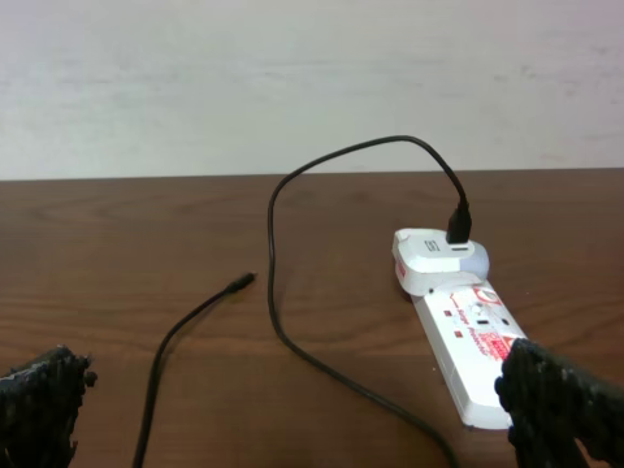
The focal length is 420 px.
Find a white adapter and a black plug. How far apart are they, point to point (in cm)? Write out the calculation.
White adapter: pixel (472, 330), depth: about 30.5 cm
Black plug: pixel (458, 235), depth: about 34.2 cm
Difference across the image: about 6.9 cm
Depth difference = 34.2 - 30.5 = 3.7 cm
Distance = sqrt(difference across the image^2 + depth difference^2) = sqrt(6.9^2 + 3.7^2) = 7.8 cm
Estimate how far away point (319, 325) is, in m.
0.351
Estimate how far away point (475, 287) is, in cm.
34.2
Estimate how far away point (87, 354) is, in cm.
33.3
